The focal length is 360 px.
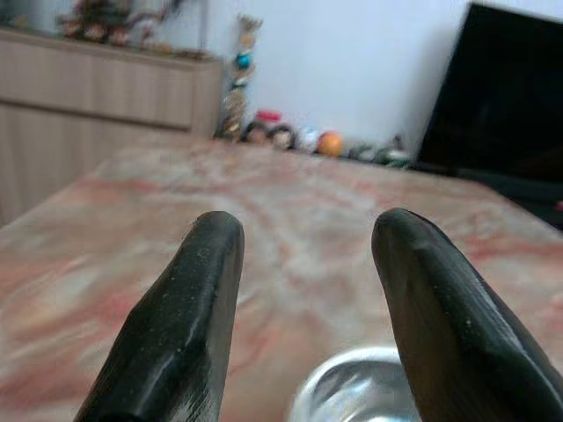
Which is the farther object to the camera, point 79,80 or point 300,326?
point 79,80

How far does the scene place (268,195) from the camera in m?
0.600

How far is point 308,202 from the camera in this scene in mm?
602

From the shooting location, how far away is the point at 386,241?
99 millimetres

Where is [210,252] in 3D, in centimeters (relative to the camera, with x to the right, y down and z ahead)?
(-1.6, 0.9, 7.5)

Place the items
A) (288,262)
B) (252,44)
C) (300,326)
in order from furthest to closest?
(252,44) > (288,262) > (300,326)

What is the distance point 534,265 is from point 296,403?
492 mm

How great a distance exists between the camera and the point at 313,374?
0.218 meters

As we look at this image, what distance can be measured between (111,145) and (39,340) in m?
0.809

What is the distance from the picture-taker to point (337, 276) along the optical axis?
40.9 cm

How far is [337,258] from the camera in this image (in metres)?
0.447

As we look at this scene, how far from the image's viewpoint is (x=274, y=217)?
52.4cm

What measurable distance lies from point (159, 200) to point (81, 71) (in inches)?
23.35

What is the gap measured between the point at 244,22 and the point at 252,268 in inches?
48.75

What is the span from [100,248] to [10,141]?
82.0cm

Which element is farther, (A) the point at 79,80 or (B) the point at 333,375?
(A) the point at 79,80

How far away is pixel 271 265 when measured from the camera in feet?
1.333

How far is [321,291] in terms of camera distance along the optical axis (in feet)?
1.237

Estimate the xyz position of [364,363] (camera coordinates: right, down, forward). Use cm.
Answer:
(5.2, 10.1, 23.2)

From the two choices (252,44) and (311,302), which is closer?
(311,302)

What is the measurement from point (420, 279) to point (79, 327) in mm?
293

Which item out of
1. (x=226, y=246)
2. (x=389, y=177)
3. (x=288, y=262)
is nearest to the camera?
(x=226, y=246)

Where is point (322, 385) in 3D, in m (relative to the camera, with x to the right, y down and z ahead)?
(0.022, 0.107, 0.216)
